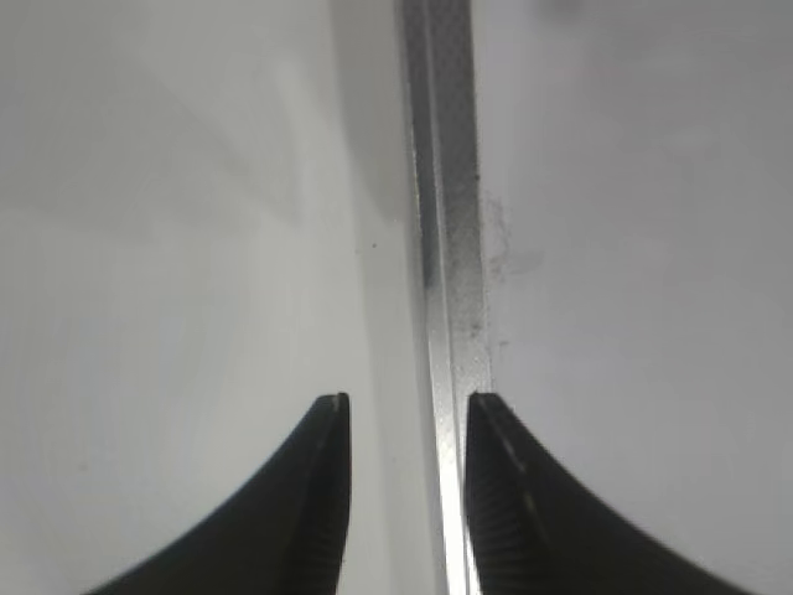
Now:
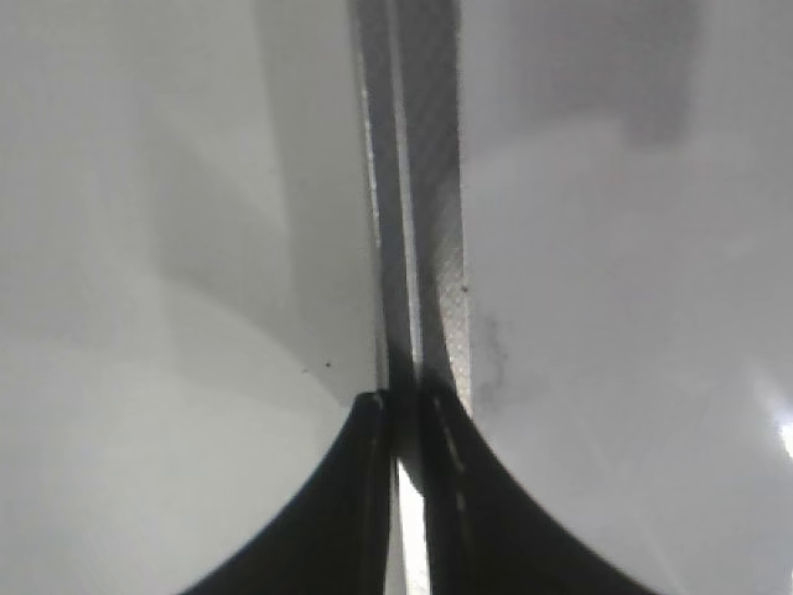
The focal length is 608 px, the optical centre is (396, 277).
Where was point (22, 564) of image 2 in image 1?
[135, 404]
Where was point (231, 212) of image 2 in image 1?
[306, 121]
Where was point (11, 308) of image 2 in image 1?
[148, 191]
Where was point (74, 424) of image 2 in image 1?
[185, 286]
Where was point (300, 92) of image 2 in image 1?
[358, 31]
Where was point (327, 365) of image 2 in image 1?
[373, 244]
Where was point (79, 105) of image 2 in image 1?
[207, 42]
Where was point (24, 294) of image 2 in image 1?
[158, 181]
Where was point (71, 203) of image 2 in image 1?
[196, 113]
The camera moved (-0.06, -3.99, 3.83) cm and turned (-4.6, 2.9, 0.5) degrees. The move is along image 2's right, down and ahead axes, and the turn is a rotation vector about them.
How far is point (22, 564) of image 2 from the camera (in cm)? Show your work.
Same point in image 1: (135, 404)
Lens distortion: small
Without the rotation = (135, 404) rotated by (4.6, -2.9, -0.5) degrees = (103, 359)
Disparity in y = 359 - 564 = -205 px
Pixels from centre = 359 - 277 = 82 px
Depth = (focal length * move down - pixels from centre * move ahead) / disparity = (608 * (-3.99) - 82 * 3.83) / (-205) = (-2425.92 - 314.06) / (-205) = -2739.98 / (-205) = 13.4 cm
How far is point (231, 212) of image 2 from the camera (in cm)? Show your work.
Same point in image 1: (306, 121)
Lens distortion: small
Without the rotation = (306, 121) rotated by (4.6, -2.9, -0.5) degrees = (270, 67)
Disparity in y = 67 - 212 = -145 px
Pixels from centre = 67 - 277 = -210 px
Depth = (focal length * move down - pixels from centre * move ahead) / disparity = (608 * (-3.99) - (-210) * 3.83) / (-145) = (-2425.92 - (-804.3)) / (-145) = -1621.62 / (-145) = 11.2 cm
